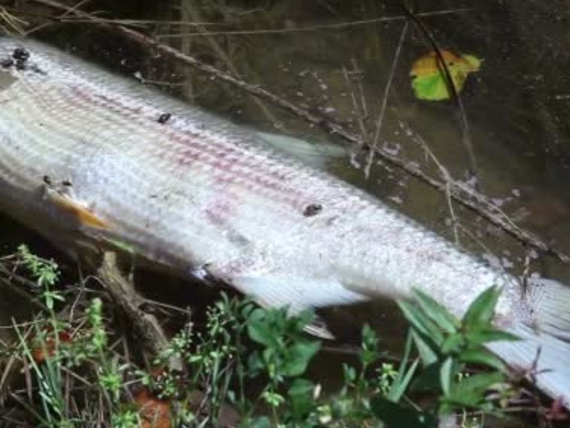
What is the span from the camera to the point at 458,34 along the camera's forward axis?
427cm

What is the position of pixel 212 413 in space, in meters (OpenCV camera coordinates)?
(-0.22, 0.61, 2.83)

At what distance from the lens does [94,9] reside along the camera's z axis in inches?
177

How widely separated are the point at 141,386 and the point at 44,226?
0.84m

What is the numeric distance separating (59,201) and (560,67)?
7.29ft

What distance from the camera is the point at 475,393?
2.00 m

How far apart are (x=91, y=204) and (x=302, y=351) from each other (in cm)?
150

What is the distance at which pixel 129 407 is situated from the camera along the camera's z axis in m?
2.82

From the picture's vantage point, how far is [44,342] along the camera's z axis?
3110 millimetres

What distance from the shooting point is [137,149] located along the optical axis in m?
3.60

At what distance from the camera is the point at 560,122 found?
3984mm

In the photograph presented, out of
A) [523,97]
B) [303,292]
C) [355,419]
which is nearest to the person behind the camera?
[355,419]

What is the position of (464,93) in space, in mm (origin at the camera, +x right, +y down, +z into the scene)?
(779, -523, 4103)

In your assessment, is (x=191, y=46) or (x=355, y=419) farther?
(x=191, y=46)

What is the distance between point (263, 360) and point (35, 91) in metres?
2.00

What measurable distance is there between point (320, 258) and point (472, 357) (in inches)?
54.2

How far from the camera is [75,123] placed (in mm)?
3715

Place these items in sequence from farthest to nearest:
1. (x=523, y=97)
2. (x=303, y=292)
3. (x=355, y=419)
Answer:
(x=523, y=97) > (x=303, y=292) > (x=355, y=419)

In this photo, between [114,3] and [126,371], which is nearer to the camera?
[126,371]

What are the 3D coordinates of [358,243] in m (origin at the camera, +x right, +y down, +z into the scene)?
(0.25, 0.10, 3.24)

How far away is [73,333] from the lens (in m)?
3.31

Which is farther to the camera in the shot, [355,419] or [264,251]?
[264,251]

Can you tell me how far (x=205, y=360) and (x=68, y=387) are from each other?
64 centimetres
